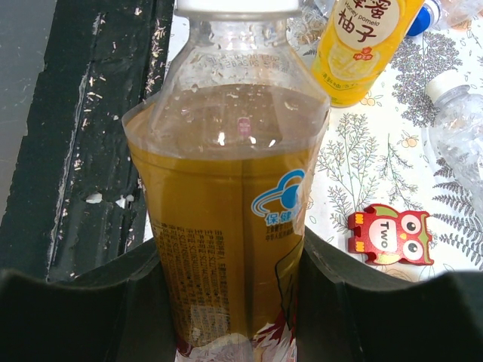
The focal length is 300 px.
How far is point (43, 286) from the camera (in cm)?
4.0
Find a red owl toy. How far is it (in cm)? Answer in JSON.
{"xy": [393, 237], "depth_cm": 26.3}
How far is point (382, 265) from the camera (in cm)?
26.2
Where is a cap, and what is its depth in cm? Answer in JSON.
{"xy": [450, 79], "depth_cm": 28.6}
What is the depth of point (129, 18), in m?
0.365
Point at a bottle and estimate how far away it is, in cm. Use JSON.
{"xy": [364, 33], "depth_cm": 22.6}
